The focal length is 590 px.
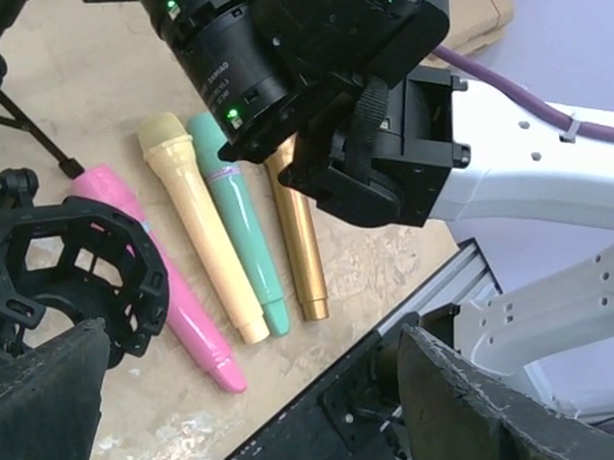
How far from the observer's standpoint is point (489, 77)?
1.013 feet

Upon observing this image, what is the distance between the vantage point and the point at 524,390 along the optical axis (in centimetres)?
83.4

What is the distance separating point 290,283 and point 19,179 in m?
0.372

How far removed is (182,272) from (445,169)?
33.6 centimetres

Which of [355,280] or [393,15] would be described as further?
[355,280]

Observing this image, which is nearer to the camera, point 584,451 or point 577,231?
point 584,451

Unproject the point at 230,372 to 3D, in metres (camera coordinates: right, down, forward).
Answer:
(-0.070, 0.128, 0.527)

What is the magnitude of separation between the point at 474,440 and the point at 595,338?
0.412m

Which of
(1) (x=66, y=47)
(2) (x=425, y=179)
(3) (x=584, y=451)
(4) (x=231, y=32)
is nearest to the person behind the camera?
(3) (x=584, y=451)

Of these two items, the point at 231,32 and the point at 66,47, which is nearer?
the point at 231,32

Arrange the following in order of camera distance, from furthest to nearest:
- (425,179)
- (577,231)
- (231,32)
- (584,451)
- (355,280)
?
(577,231)
(355,280)
(425,179)
(231,32)
(584,451)

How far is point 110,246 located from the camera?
0.986 feet

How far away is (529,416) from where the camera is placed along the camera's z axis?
9.0 cm

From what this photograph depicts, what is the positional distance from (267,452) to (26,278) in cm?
33.3

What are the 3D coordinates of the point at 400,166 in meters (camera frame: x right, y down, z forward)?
(0.043, -0.030, 0.279)

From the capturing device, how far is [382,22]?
0.224 m

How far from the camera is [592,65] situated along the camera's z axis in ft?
2.325

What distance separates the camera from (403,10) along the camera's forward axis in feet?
0.720

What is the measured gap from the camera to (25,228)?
25.9 centimetres

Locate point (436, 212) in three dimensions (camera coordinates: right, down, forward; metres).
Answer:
(0.067, -0.009, 0.310)

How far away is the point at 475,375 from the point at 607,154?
0.232m

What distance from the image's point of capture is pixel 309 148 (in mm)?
286

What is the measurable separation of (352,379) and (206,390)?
17.2 centimetres
